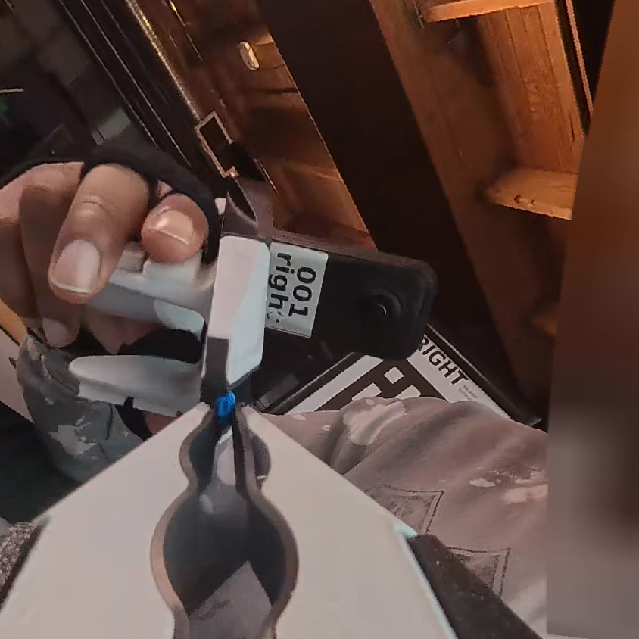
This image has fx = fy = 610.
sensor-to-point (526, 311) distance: 531.1 centimeters
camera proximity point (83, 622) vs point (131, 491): Point (83, 622)
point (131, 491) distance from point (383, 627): 4.7 centimeters
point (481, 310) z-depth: 514.2 centimeters
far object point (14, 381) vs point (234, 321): Point (14, 381)
